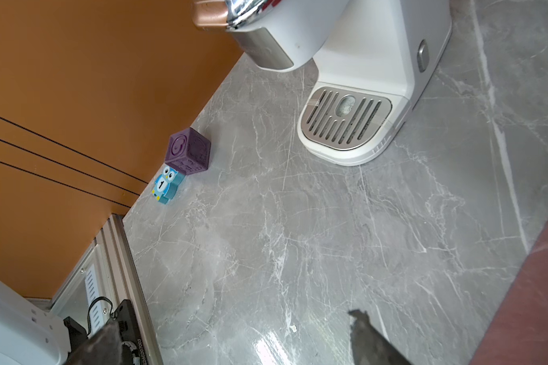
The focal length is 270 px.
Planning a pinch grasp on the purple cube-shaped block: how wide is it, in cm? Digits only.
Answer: 7.5
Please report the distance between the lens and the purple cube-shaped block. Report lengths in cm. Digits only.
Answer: 44.8
